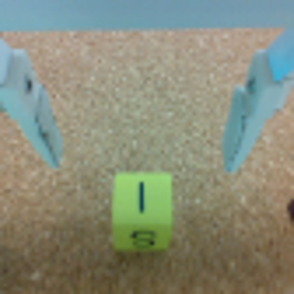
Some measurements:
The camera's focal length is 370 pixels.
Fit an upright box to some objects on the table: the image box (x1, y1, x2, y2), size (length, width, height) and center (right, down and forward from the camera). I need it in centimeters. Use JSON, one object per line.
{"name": "yellow-green cube", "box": [112, 172, 172, 252], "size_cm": [3.4, 3.2, 3.7], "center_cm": [-0.3, 4.0, 22.0]}

